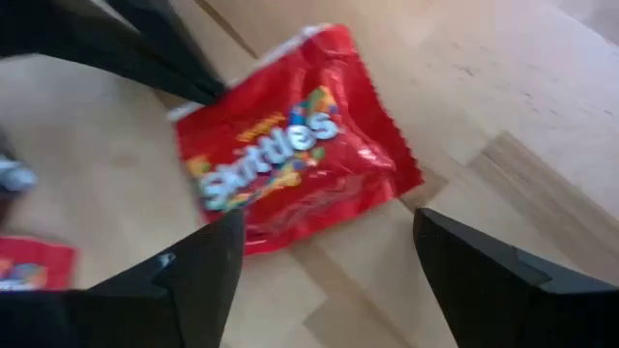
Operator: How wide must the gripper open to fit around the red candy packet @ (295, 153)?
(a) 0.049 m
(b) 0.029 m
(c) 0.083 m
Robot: c
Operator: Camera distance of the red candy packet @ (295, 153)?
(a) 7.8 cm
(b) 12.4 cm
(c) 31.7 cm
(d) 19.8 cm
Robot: b
